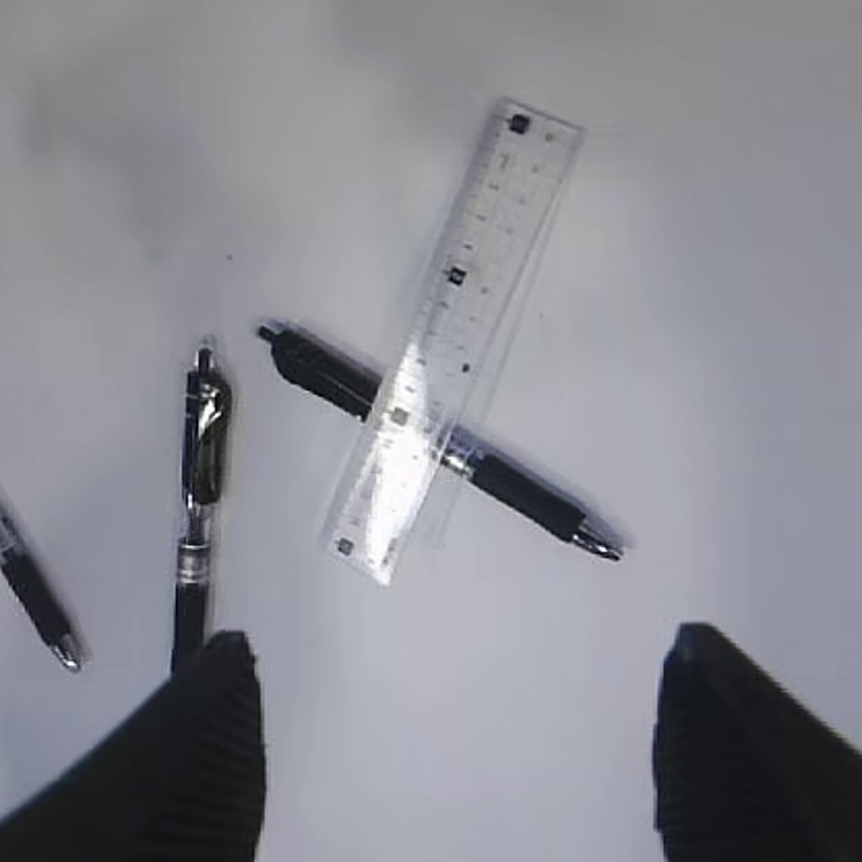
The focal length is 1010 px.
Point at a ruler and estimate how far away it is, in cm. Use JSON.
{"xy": [519, 172], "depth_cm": 31.4}
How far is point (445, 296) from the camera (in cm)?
33.2
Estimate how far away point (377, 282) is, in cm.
34.2
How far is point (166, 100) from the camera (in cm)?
36.1
